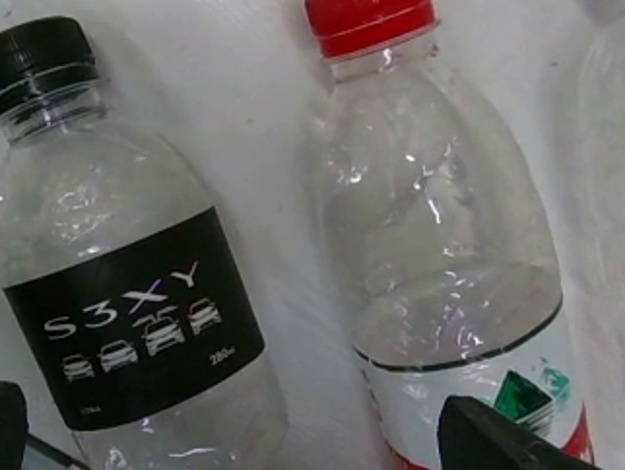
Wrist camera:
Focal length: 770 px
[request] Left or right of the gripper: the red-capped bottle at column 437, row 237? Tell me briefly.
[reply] From what I can see, right.
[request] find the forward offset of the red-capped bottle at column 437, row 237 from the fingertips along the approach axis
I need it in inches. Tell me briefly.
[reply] That'd be 2.6 in.
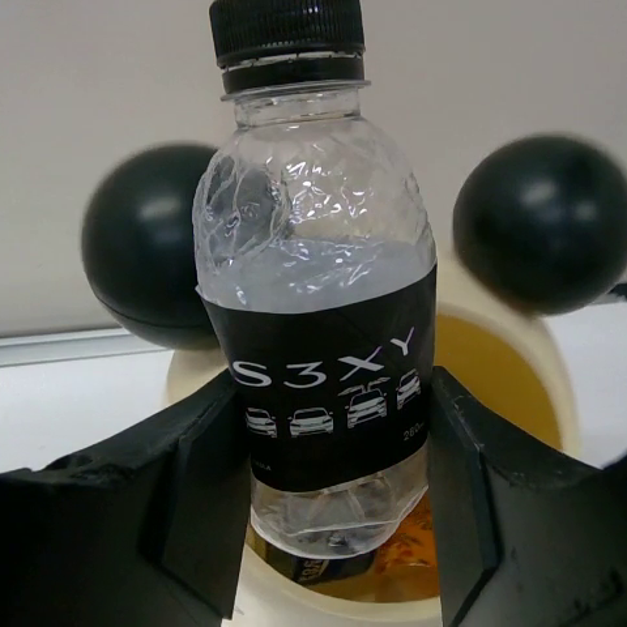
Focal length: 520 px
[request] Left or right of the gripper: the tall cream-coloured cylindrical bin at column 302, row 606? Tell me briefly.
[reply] From what I can see, left.
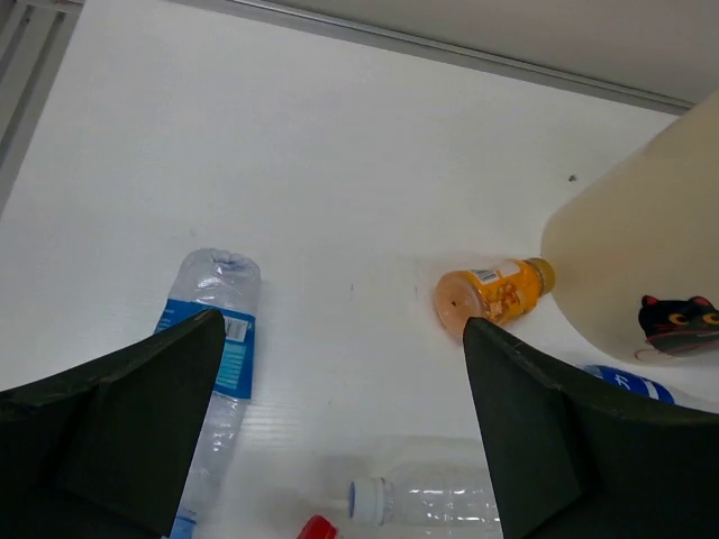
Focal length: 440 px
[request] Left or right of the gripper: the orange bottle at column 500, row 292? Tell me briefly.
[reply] From what I can see, right.
